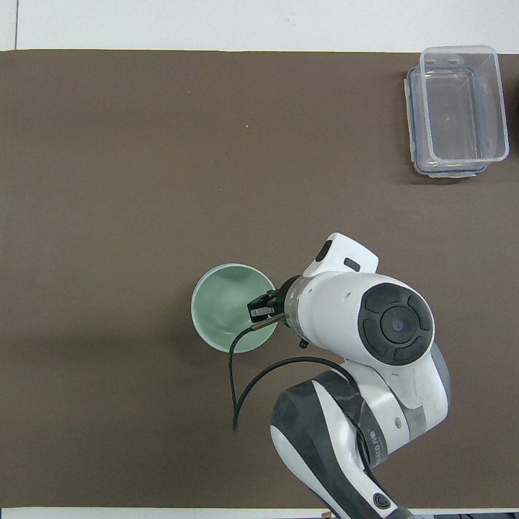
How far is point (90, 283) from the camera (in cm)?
85.0
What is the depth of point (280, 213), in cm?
86.9
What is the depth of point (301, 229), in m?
0.867
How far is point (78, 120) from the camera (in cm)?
88.9
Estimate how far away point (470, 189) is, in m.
0.876
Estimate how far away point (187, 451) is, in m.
0.819
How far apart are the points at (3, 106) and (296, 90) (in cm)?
53.0
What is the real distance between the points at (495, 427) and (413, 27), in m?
0.718
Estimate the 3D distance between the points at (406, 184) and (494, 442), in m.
0.457
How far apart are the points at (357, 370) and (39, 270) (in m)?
0.592
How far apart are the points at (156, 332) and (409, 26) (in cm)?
72.2
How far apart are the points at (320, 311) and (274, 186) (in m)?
0.435
